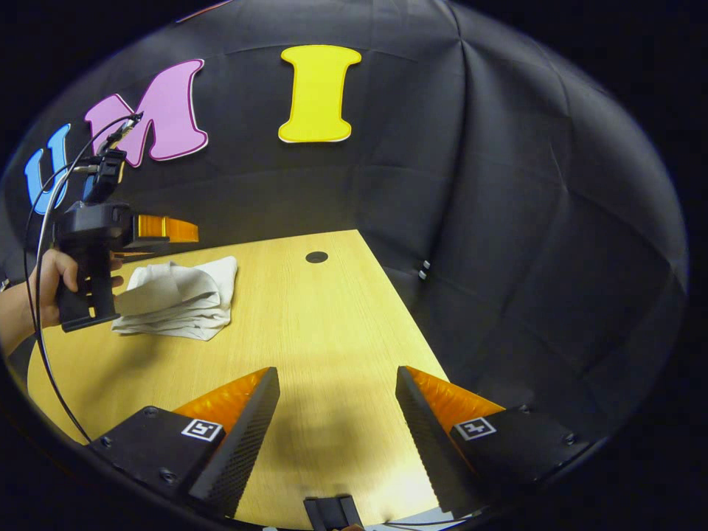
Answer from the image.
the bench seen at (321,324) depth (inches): 15.7
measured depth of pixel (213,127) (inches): 14.1
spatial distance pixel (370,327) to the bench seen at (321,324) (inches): 3.4
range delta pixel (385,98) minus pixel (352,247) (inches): -7.9
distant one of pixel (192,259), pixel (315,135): pixel (192,259)
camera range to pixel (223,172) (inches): 17.8
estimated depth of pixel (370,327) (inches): 15.5
